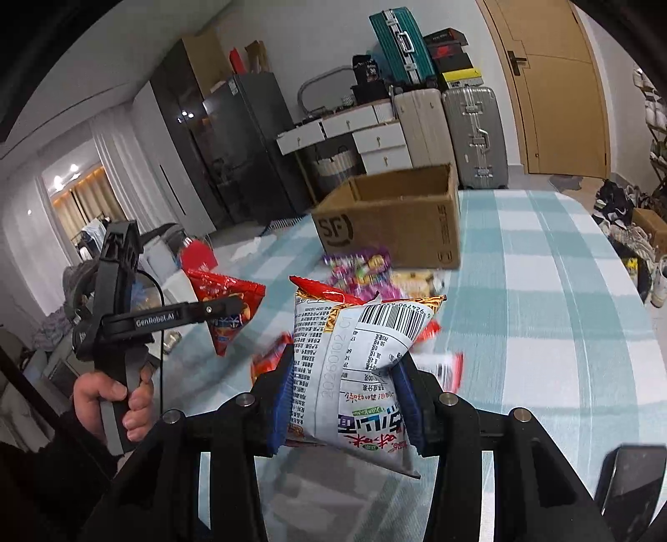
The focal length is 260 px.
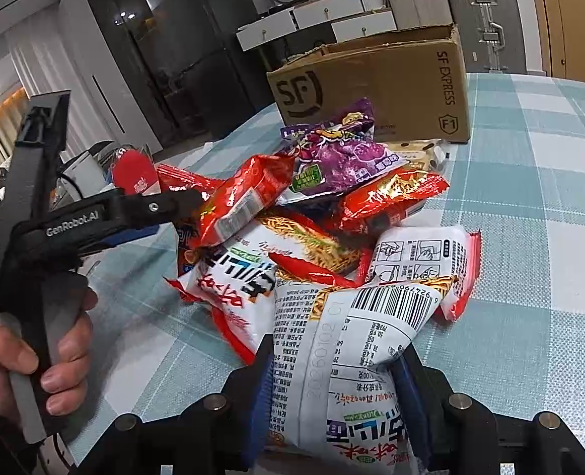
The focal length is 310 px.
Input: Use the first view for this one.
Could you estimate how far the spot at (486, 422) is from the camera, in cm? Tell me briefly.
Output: The depth at the spot at (486, 422) is 6.2 centimetres.
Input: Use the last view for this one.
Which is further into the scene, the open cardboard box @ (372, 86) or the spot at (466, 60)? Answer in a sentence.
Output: In terms of distance to the camera, between the open cardboard box @ (372, 86) and the spot at (466, 60) the larger belongs to the spot at (466, 60).
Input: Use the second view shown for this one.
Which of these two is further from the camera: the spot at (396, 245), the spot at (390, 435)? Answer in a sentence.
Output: Between the spot at (396, 245) and the spot at (390, 435), the object deeper in the scene is the spot at (396, 245).
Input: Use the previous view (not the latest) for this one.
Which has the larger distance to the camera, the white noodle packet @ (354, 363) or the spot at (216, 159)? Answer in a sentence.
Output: Of the white noodle packet @ (354, 363) and the spot at (216, 159), the one farther from the camera is the spot at (216, 159).
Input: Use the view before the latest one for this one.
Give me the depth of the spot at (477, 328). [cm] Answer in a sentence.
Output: Looking through the camera, the spot at (477, 328) is about 23.5 centimetres away.
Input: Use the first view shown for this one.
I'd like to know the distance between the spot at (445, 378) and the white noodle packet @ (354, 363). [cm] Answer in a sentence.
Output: Measured point to point, the spot at (445, 378) and the white noodle packet @ (354, 363) are 13.4 centimetres apart.
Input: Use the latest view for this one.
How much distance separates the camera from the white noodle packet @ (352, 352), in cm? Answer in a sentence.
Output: From the lens, the white noodle packet @ (352, 352) is about 9.2 centimetres away.
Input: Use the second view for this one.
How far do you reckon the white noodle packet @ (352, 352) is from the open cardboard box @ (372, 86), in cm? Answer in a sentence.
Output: As the crow flies, the white noodle packet @ (352, 352) to the open cardboard box @ (372, 86) is 25.4 centimetres.
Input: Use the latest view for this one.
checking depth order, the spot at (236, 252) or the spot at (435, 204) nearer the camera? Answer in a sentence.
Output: Depth-wise, of the spot at (236, 252) and the spot at (435, 204), the nearer is the spot at (236, 252).
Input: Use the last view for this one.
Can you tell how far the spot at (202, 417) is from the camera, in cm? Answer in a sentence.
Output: From where the picture was taken, the spot at (202, 417) is about 6.7 centimetres away.
